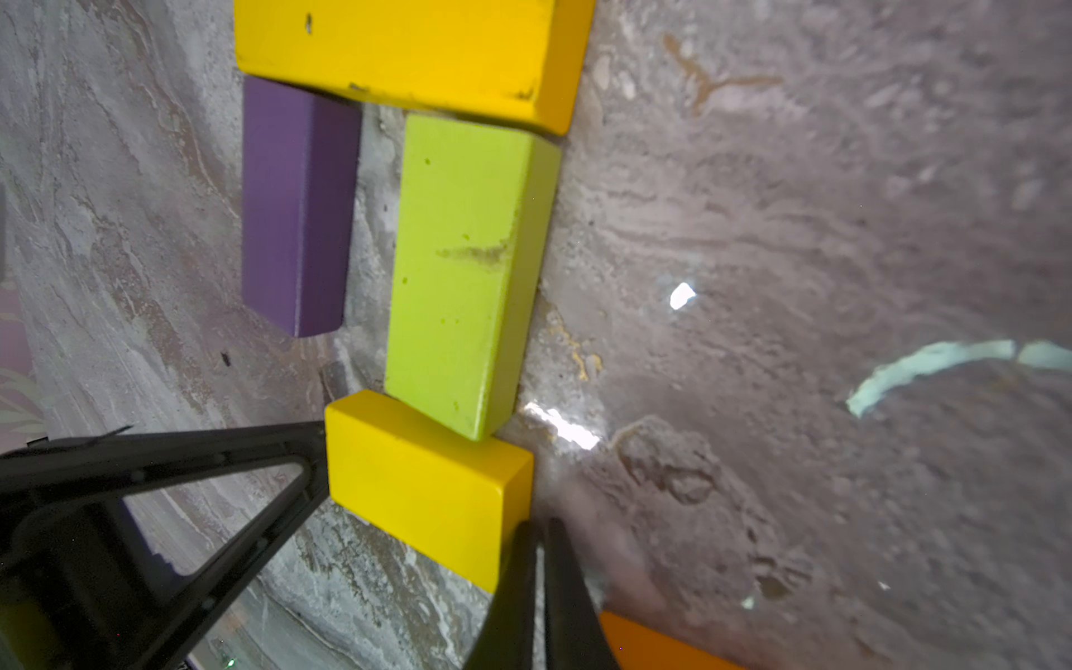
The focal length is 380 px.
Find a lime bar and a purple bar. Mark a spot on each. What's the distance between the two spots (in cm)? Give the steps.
Lime bar: pixel (478, 173), depth ≈ 7.1 cm
Purple bar: pixel (303, 129), depth ≈ 9.0 cm
Difference in the image plane ≈ 4.8 cm
Depth difference = 9.0 - 7.1 = 1.9 cm
Straight-line distance = √(difference in the image plane² + depth difference²) = √(4.8² + 1.9²) = 5.2 cm
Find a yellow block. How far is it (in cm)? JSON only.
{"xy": [441, 489], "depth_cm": 9.1}
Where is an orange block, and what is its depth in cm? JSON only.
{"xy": [642, 647], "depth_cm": 8.5}
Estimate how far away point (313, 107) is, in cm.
8.9
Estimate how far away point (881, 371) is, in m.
0.06
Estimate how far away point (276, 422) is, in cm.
15.0
